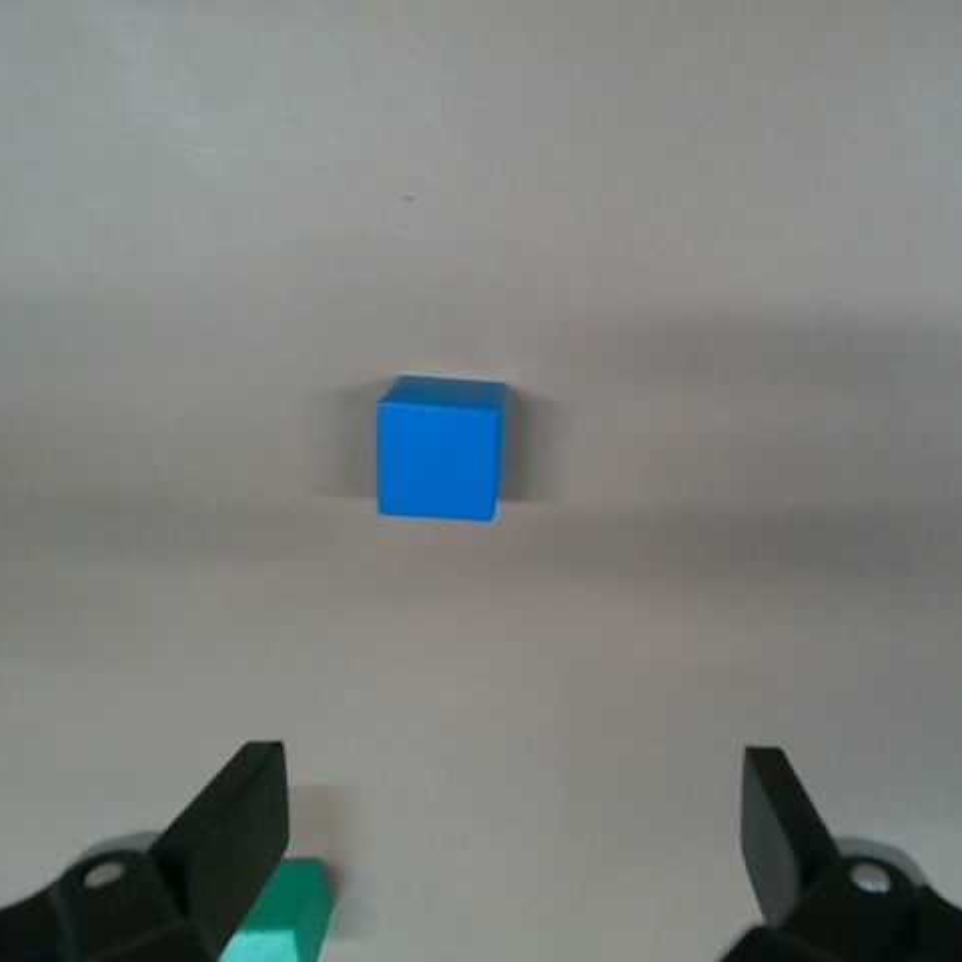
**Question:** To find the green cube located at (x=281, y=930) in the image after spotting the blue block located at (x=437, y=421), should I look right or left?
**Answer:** Left.

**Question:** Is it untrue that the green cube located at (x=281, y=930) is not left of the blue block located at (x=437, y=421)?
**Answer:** Yes.

